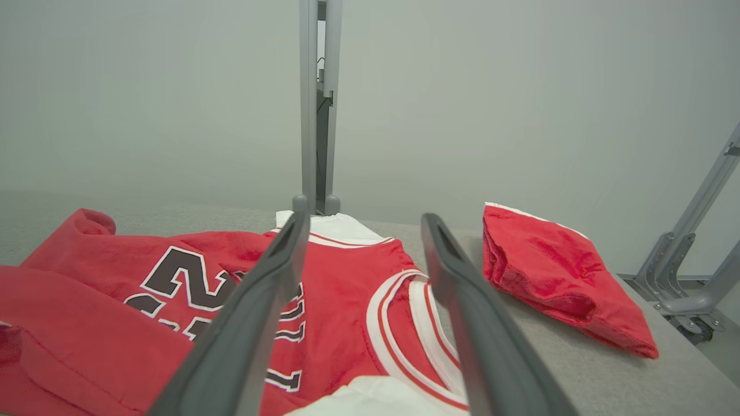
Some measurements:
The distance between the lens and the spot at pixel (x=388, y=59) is 607 mm.
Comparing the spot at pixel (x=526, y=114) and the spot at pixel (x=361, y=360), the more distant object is the spot at pixel (x=526, y=114).
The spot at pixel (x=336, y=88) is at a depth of 638 mm.
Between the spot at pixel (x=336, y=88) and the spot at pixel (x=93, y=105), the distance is 578 mm.
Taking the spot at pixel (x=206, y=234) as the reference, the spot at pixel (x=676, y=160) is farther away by 385 mm.
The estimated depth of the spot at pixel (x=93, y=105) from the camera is 642 mm.
